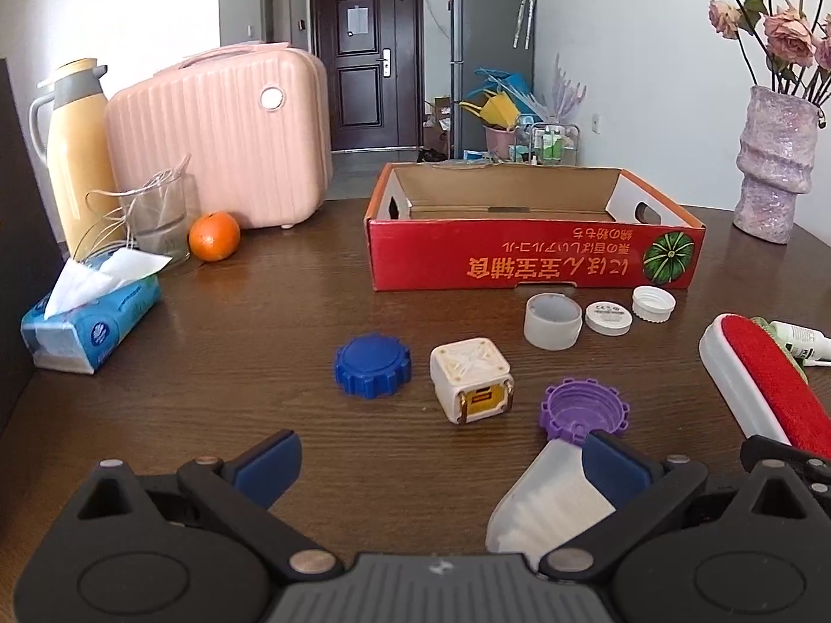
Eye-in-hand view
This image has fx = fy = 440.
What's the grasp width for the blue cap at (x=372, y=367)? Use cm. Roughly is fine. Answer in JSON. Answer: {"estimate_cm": 5}
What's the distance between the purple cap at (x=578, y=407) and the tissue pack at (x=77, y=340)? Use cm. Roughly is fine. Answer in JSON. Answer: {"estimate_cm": 39}
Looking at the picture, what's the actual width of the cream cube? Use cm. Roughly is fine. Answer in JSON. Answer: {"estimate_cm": 5}
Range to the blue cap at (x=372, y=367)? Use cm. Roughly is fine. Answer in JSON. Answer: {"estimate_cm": 29}
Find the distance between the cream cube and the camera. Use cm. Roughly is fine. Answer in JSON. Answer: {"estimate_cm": 26}
